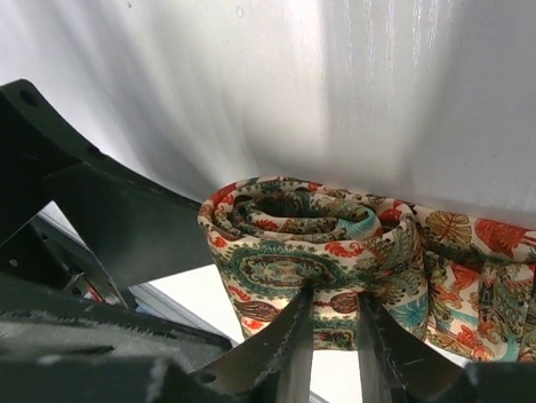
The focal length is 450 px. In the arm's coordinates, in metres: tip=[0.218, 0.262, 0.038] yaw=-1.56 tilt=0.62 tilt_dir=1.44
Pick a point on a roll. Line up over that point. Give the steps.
Roll: pixel (311, 242)
Spot straight below the gripper: (325, 278)
Offset right in the image ≈ -0.004 m
Offset up in the image ≈ 0.017 m
Image right, in the arm's axes = (cos(yaw), sin(yaw)) = (cos(-1.56), sin(-1.56)) = (0.011, -1.000)
Image up, in the arm's axes = (-sin(yaw), cos(yaw)) = (1.000, 0.011)
Move = offset right * image right + offset up * image up = -0.004 * (0.011, -1.000) + 0.017 * (1.000, 0.011) = (0.017, 0.004) m
Goal = tip + move = (0.218, 0.262) + (0.017, 0.004) = (0.235, 0.266) m
Length of the move = sqrt(0.017^2 + 0.004^2) = 0.017 m
Already lined up (within 0.02 m)? 0.017 < 0.02, so yes
